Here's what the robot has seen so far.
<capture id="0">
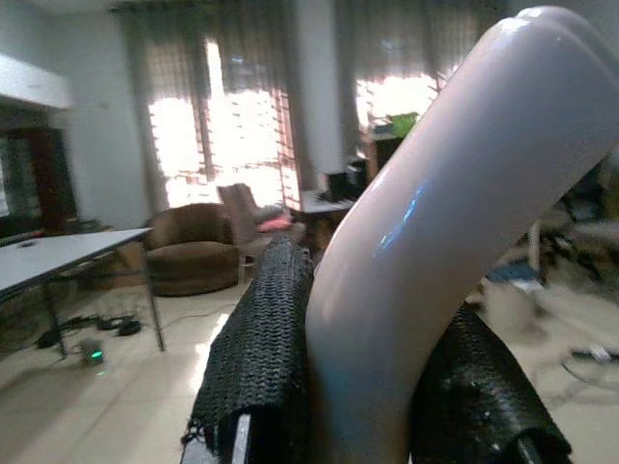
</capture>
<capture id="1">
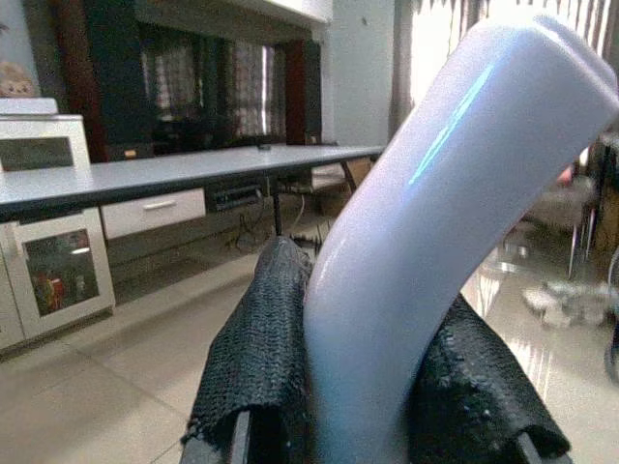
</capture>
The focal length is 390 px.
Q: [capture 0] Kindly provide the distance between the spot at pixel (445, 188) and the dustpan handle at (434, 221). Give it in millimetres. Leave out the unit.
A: 6
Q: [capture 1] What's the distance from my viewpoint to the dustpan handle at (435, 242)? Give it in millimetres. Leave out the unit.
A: 61
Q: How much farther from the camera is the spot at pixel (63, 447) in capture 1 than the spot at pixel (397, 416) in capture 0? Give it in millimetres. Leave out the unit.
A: 838
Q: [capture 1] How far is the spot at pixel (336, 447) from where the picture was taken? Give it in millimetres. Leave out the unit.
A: 67
